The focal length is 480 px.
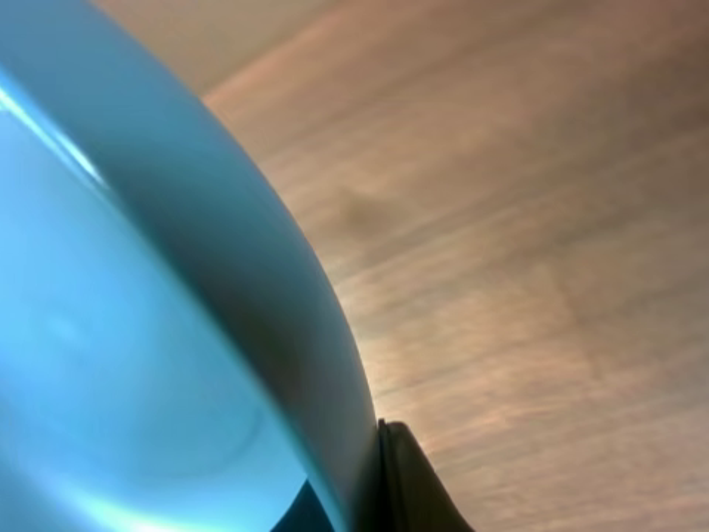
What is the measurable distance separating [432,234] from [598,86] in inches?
6.42

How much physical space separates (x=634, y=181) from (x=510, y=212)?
3.43 inches

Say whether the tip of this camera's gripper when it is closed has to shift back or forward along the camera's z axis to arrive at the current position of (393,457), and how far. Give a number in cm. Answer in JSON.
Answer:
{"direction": "back", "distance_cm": 2.1}

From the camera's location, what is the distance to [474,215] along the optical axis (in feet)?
1.201

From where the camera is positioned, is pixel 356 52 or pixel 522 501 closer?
pixel 522 501

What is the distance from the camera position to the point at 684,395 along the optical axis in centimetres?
30.0

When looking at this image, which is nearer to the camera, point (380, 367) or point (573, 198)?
point (573, 198)

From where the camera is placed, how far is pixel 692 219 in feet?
1.008

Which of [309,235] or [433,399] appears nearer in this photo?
[433,399]

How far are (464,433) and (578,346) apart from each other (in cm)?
10.5

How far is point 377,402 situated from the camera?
384 mm

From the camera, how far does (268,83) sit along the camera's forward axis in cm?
45.4

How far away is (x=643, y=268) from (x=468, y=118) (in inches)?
6.69

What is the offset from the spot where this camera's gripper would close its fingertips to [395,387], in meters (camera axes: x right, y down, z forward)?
(0.027, 0.062, 0.284)

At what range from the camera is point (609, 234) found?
327mm

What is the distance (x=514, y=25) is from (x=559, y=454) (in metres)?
0.324

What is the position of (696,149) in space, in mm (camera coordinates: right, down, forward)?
(233, -79, 310)

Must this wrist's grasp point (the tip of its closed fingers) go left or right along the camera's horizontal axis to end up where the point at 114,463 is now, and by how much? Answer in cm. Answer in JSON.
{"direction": "left", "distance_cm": 7.7}

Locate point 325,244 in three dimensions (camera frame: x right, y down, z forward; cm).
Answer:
(-2.4, -1.8, 41.6)

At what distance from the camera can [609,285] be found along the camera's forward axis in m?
0.324

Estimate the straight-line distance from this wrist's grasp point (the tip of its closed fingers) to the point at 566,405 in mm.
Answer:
282

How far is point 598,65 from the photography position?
33.9 centimetres

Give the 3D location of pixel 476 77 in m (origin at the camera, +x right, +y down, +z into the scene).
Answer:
(0.097, -0.150, 0.375)

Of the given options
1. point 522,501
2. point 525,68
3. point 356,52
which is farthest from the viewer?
point 356,52

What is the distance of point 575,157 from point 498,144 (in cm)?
5.7

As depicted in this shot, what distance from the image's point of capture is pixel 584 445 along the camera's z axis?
0.322 metres

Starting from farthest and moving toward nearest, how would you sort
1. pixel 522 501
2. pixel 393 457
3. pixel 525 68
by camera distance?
pixel 525 68, pixel 522 501, pixel 393 457
